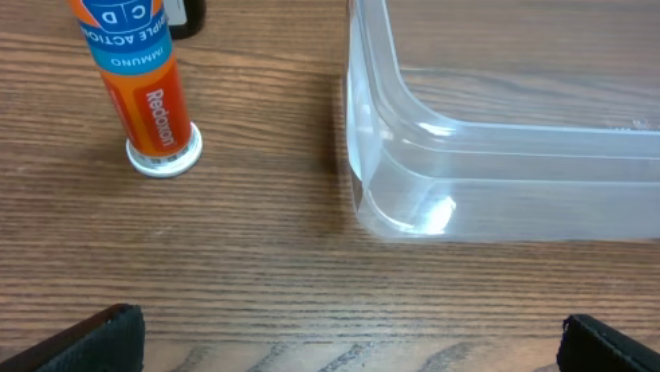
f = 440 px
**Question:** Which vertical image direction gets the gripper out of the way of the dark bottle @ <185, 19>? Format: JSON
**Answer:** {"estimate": "down"}

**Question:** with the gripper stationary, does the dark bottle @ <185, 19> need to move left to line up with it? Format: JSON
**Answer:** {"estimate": false}

